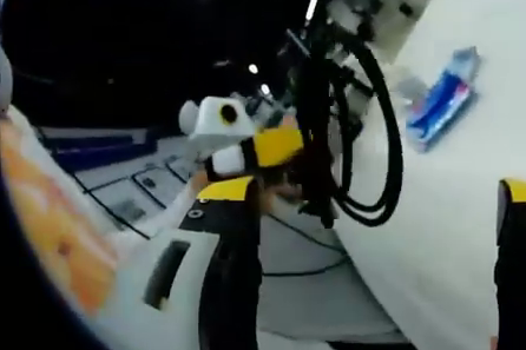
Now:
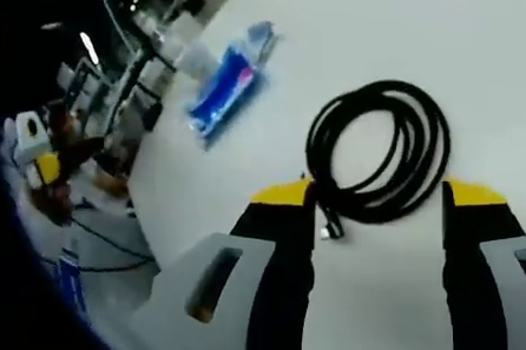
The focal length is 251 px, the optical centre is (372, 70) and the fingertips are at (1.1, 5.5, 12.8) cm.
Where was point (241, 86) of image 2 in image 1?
[458, 100]
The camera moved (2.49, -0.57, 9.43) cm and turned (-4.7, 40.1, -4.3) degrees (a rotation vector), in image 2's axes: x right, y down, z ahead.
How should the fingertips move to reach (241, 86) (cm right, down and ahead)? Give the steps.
In image 1: (458, 100)
Lens distortion: too large to triangulate
Depth by eye ≈ 29.6 cm
Right of the camera ≈ -17.2 cm
Down from the camera ≈ 2.2 cm
Offset = (right, down, depth) - fingertips = (-17.2, 2.2, 29.6) - (1.1, 5.5, 12.8) = (-18.3, -3.3, 16.8) cm
Between the fingers? no
